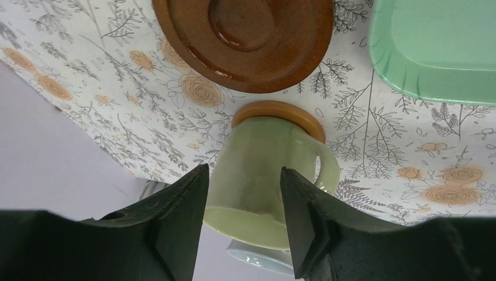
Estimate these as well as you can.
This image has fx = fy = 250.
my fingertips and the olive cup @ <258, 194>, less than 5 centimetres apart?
yes
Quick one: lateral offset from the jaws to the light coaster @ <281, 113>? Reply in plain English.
Taken left-right from the claw, the light coaster @ <281, 113> is located 2.8 centimetres right.
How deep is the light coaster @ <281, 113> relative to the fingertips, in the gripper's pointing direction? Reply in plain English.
Counting only the direction the gripper points, the light coaster @ <281, 113> is ahead of the jaw tips by 7.0 centimetres.
